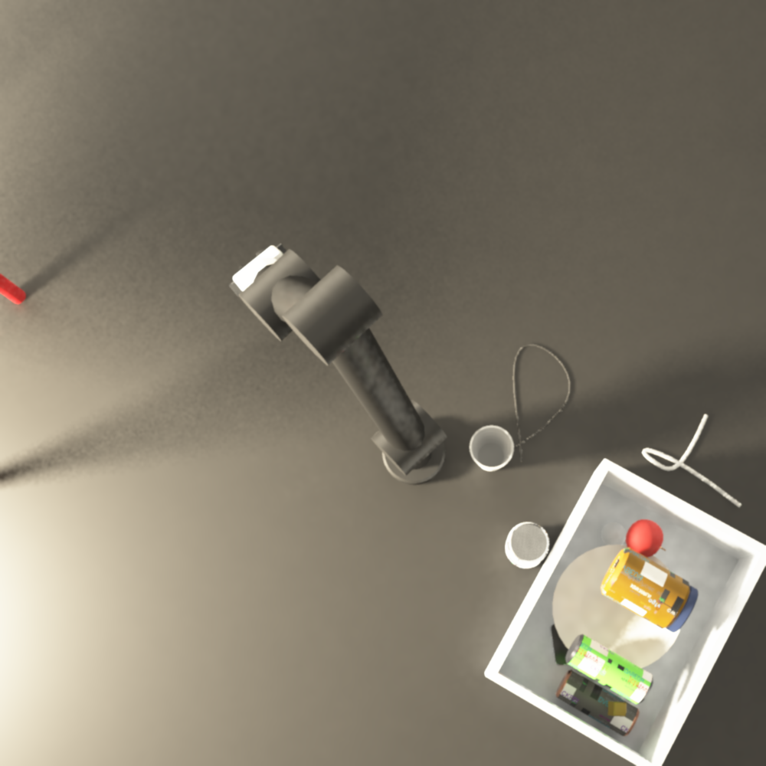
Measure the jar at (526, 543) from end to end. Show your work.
Actual size ≈ 7.6 cm
Edges: (510, 560), (542, 528)
Apparent size = √((542 - 510)² + (560 - 528)²) = 45 px
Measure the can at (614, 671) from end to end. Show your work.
Actual size ≈ 14.0 cm
Edges: (571, 646), (649, 692)
Apparent size = √((649 - 571)² + (692 - 646)²) = 91 px
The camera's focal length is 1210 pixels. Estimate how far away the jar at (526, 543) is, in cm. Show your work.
Distance from the camera = focal length · actual size / apparent size = 1210 · 7.6 / 45 = 204.4 cm
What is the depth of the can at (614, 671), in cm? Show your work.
Distance from the camera = focal length · actual size / apparent size = 1210 · 14.0 / 91 = 186.2 cm
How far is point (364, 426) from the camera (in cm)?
219.7
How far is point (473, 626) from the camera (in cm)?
211.2
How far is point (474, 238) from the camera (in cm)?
225.3
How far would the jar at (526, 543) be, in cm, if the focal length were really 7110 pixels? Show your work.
Distance from the camera = focal length · actual size / apparent size = 7110 · 7.6 / 45 = 1200.8 cm
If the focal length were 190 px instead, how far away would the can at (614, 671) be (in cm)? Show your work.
Distance from the camera = focal length · actual size / apparent size = 190 · 14.0 / 91 = 29.2 cm
